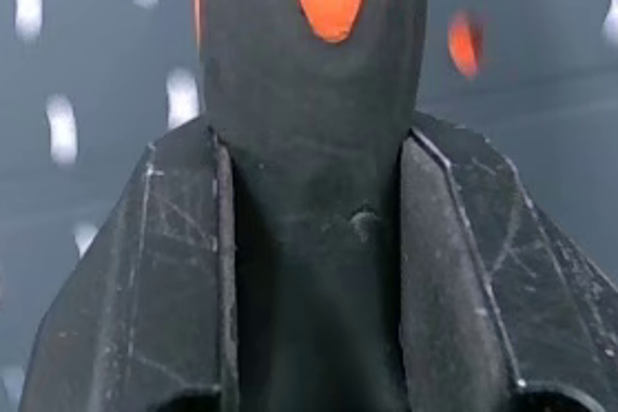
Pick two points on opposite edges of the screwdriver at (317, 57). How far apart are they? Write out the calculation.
Real size ≈ 2.1 cm
Edge pixels: (200, 57), (421, 57)
Apparent size = 421 - 200 = 221 px
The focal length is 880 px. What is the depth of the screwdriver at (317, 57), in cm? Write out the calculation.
Distance = focal length · real size / apparent size = 880 · 2.1 / 221 = 8.4 cm
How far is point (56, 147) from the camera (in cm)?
16.0
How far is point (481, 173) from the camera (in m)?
0.077
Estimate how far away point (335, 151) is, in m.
0.081
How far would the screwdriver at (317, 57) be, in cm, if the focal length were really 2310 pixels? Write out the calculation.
Distance = focal length · real size / apparent size = 2310 · 2.1 / 221 = 22.0 cm
